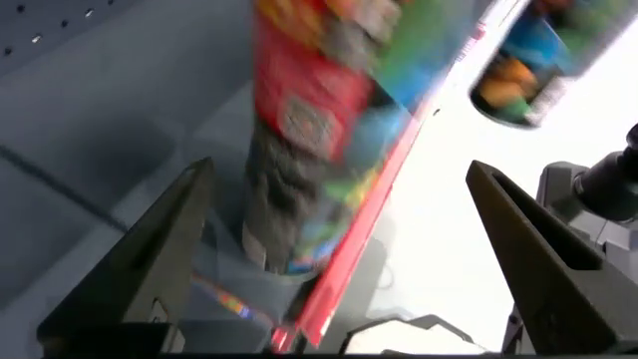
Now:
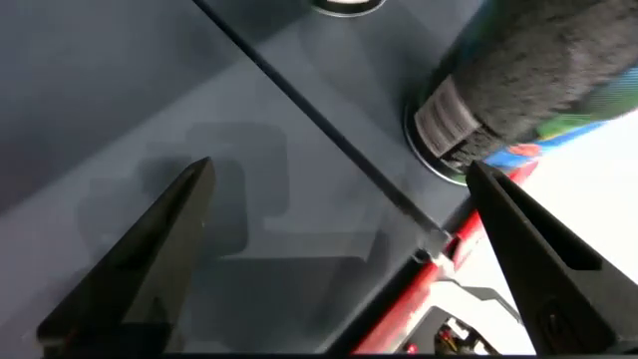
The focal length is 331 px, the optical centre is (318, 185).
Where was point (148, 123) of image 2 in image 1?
[16, 298]
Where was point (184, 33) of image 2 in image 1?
[47, 206]
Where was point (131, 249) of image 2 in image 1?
on the gripper
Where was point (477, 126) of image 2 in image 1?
[271, 246]
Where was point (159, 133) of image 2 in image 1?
[29, 304]
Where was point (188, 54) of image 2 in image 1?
[53, 224]
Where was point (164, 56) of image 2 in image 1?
[29, 232]
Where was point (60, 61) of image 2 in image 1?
out of view
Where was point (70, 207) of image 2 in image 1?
out of view
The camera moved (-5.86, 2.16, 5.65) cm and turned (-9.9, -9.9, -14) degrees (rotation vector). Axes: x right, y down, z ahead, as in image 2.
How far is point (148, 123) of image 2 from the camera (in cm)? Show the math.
In image 1: (16, 298)
Lens distortion: small
Corrected for the turn = (16, 298) rotated by (9.9, 9.9, 14) degrees = (104, 170)
Shift in y = 170 - 123 = 47 px
Pixels from centre = 170 - 185 = -15 px
Depth = (focal length × move down - pixels from centre × move ahead) / shift = (331 × 2.16 - (-15) × 5.65) / 47 = (714.96 - (-84.75)) / 47 = 799.71 / 47 = 17.0 cm
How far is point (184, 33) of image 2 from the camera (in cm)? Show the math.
In image 1: (47, 206)
Lens distortion: small
Corrected for the turn = (47, 206) rotated by (9.9, 9.9, 14) degrees = (136, 96)
Shift in y = 96 - 33 = 63 px
Pixels from centre = 96 - 185 = -89 px
Depth = (focal length × move down - pixels from centre × move ahead) / shift = (331 × 2.16 - (-89) × 5.65) / 63 = (714.96 - (-502.85)) / 63 = 1217.81 / 63 = 19.3 cm
